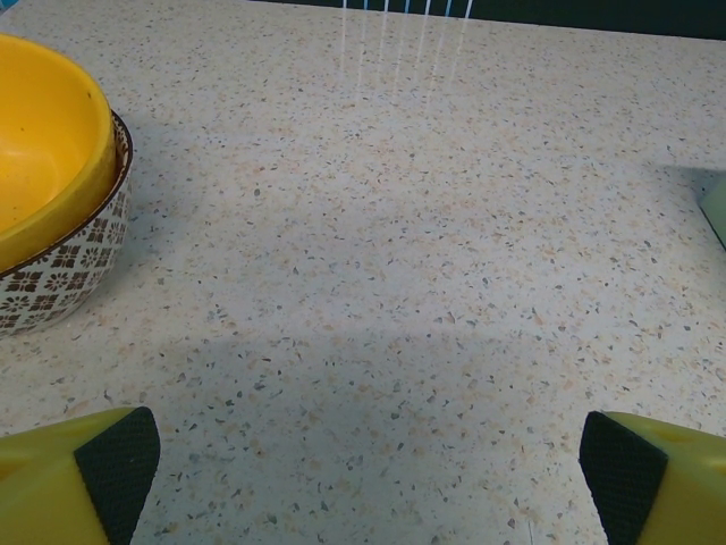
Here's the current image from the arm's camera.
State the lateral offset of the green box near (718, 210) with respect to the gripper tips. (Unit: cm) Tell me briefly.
My estimate is 19.6 cm right.
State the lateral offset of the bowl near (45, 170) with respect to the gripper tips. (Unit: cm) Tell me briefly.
My estimate is 13.9 cm left.
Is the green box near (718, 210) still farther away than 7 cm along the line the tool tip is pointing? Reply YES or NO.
YES
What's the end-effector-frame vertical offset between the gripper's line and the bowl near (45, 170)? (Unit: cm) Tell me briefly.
The bowl near (45, 170) is 2.6 cm up.
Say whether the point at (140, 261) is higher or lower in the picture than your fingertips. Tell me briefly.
The point at (140, 261) is higher in the picture.
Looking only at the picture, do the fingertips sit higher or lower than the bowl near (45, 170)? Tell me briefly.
In the picture, the fingertips appear lower than the bowl near (45, 170).
